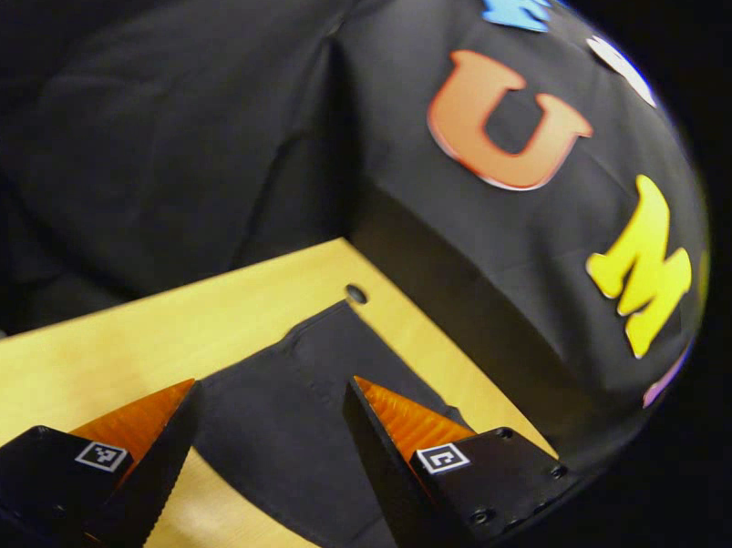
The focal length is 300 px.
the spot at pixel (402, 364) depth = 46 cm
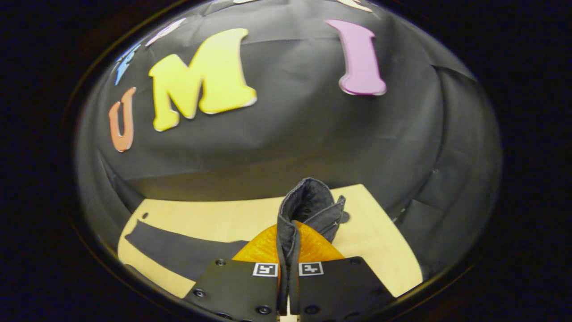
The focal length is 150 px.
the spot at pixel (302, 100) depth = 37 cm
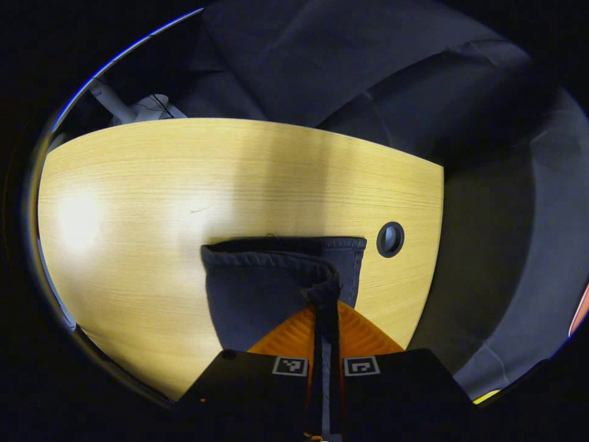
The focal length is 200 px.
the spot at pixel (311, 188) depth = 24 cm
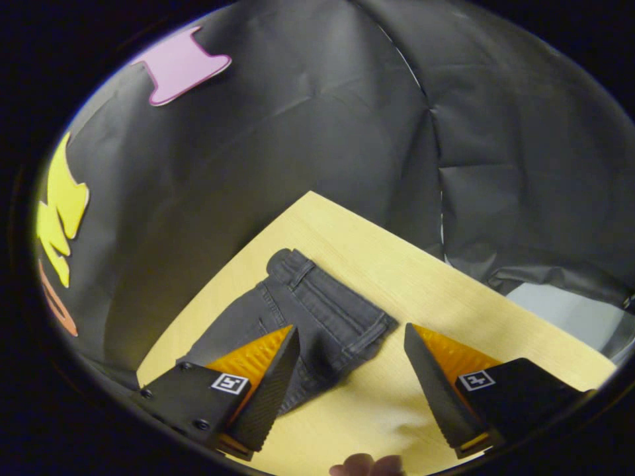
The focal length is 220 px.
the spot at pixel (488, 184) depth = 46 cm
